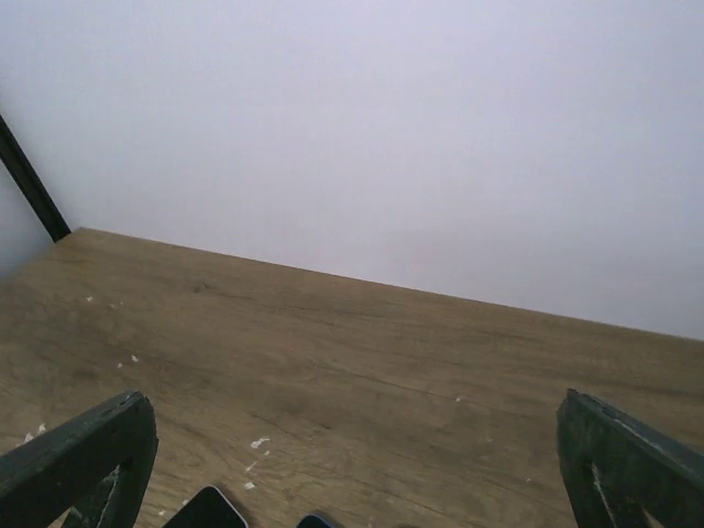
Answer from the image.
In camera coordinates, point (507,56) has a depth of 40.8 cm.
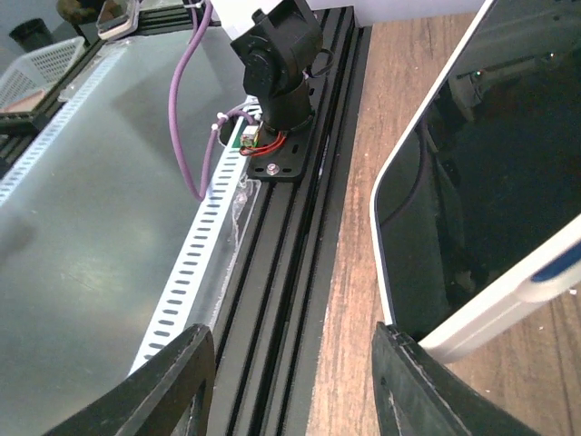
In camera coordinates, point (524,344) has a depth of 27.0 cm.
